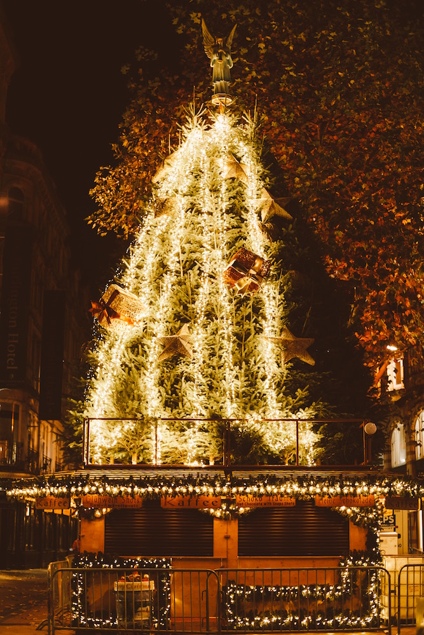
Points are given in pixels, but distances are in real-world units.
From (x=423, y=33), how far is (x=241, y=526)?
1357 cm

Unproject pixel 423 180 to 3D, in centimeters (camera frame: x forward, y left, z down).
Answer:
(2211, -516, -335)

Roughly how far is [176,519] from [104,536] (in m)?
1.28

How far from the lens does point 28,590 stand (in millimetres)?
25953

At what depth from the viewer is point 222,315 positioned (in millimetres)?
17000

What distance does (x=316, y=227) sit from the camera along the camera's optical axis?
2373 cm

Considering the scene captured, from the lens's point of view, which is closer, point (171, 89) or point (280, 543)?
point (280, 543)

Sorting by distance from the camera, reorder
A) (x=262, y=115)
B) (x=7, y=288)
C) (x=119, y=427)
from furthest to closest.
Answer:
(x=7, y=288)
(x=262, y=115)
(x=119, y=427)

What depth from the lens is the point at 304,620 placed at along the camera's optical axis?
577 inches

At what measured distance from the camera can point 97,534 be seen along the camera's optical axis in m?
15.7

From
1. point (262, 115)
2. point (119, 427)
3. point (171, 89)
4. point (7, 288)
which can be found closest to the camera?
point (119, 427)

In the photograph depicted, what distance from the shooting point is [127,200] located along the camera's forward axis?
26.6 metres

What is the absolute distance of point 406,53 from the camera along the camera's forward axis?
74.3ft

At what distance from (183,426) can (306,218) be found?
663cm

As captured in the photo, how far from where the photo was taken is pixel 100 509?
15602mm

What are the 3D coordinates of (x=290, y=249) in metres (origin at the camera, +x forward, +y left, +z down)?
(18.17, -1.57, -1.36)

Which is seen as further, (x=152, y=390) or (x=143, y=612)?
(x=152, y=390)

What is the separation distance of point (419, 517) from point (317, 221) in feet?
65.7

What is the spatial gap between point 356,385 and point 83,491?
20.4ft

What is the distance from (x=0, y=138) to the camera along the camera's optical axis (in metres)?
40.8

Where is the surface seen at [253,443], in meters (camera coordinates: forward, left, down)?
(16.03, -0.74, 2.23)

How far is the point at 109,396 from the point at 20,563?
24.5m

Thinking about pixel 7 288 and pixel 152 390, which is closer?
pixel 152 390
